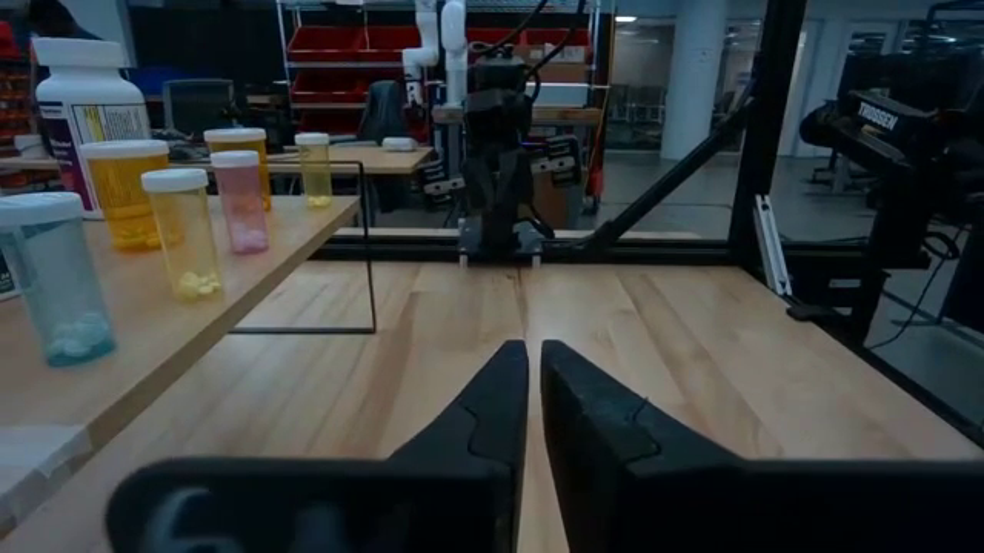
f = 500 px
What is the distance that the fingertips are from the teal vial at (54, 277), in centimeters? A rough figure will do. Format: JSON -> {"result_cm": 19}
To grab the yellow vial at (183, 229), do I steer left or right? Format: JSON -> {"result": "left"}
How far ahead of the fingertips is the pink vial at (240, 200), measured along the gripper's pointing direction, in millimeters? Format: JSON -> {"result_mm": 208}
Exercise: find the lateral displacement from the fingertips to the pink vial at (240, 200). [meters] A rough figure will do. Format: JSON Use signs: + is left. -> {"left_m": 0.17}
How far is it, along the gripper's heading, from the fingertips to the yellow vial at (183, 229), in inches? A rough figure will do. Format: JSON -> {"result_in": 5}
